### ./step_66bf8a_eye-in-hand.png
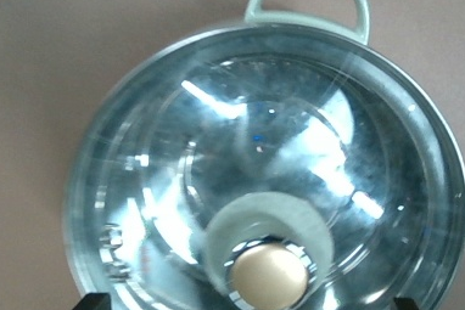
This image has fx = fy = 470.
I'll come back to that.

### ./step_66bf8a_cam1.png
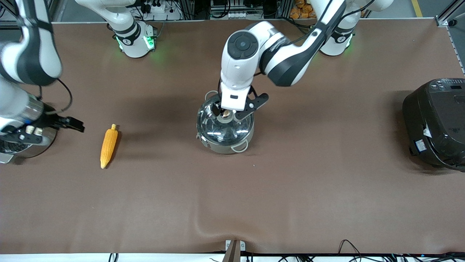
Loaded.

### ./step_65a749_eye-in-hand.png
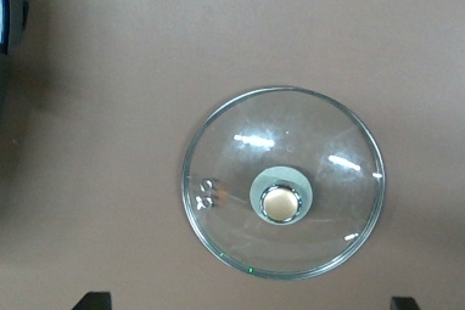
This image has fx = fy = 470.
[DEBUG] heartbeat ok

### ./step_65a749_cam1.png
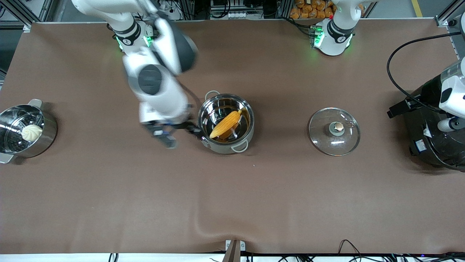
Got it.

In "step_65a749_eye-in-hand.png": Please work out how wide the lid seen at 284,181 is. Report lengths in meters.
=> About 0.24 metres, judging by the image.
